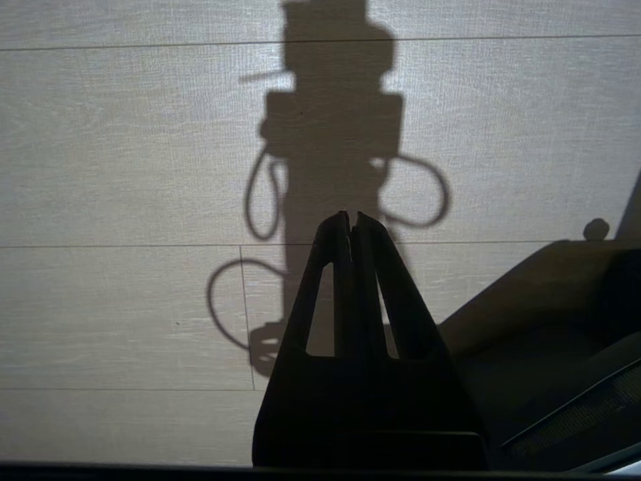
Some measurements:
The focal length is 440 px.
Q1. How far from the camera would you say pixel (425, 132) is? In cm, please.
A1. around 41.8 centimetres

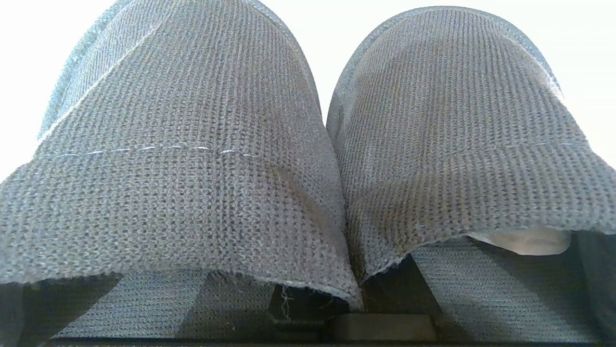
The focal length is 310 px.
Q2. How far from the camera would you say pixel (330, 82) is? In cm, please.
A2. around 45.4 centimetres

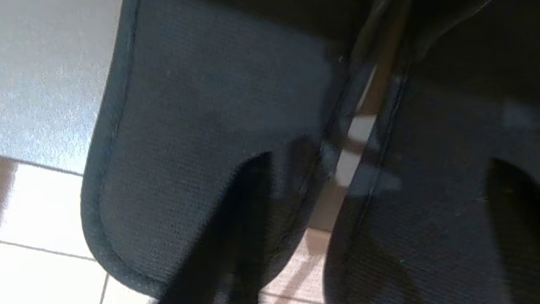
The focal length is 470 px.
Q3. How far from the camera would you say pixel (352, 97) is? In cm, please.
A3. around 16.1 centimetres

